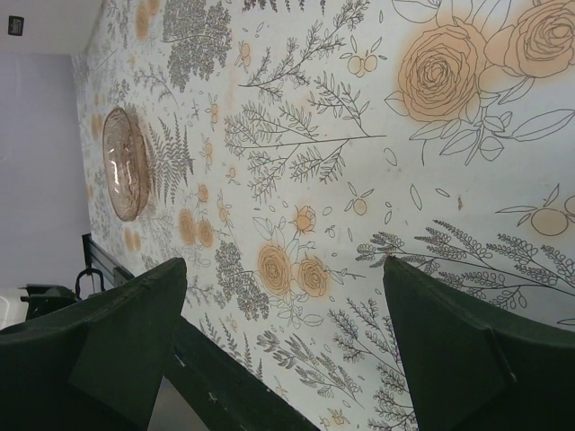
1. Distance of point [407, 203] from the lens? I need it in cm. No need to be exact.
18
2. Is point [378, 83] less than 43 cm away from where the picture was taken? (yes/no)
yes
3. For this photo, is point [438, 242] or point [260, 361] closer to the camera?
point [438, 242]
4. Does the camera see point [347, 95] from a shorter distance than point [310, 373]? (yes/no)
yes
5. distance from camera to point [240, 116]? I need it in cm. No need to be exact.
27
6. How far is point [240, 116] to point [310, 373]? I need it in cm. No need to be exact.
20
7. Taking depth into account, what's the distance between point [260, 361] and point [438, 242]? I need it in cm. No need to be exact.
20
